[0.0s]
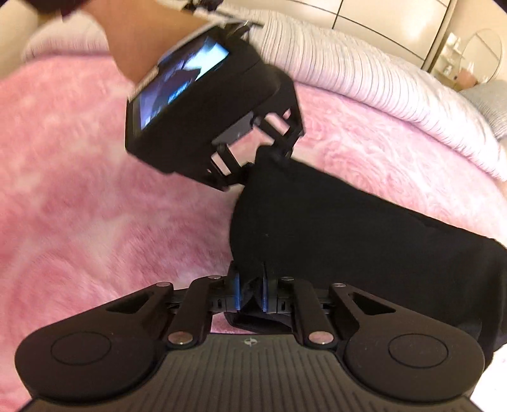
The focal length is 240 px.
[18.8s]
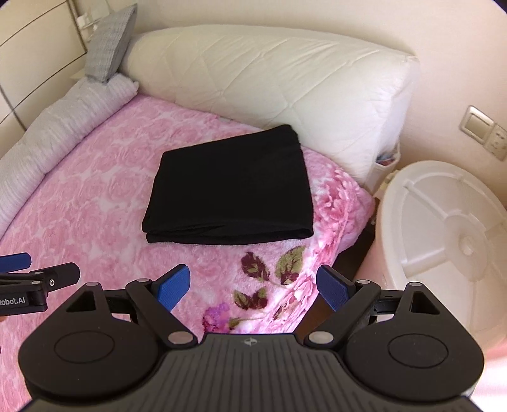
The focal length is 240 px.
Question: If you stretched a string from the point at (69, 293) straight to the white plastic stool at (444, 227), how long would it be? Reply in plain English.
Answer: Straight line: 35.4 inches.

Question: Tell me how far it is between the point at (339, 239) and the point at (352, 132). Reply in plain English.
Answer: Roughly 9.6 inches in a straight line.

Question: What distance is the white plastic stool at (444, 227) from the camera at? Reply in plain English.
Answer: Estimated at 15.7 inches.

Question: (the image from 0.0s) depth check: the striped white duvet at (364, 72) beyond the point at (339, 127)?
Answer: Yes

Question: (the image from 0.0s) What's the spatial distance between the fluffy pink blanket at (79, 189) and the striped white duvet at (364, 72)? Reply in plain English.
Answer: It comes to 24.8 inches.

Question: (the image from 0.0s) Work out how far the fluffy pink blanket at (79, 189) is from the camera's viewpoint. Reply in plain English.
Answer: It's 7.9 inches away.

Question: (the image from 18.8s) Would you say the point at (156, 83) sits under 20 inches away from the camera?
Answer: No

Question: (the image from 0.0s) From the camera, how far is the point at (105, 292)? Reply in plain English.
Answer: Maybe 6.1 inches.

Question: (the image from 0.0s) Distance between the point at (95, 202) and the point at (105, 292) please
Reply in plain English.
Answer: About 3.8 inches.

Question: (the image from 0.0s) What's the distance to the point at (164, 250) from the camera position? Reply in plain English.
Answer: That's 7.5 inches.

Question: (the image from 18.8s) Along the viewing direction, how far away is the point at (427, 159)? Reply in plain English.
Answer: Looks like 21.6 inches.

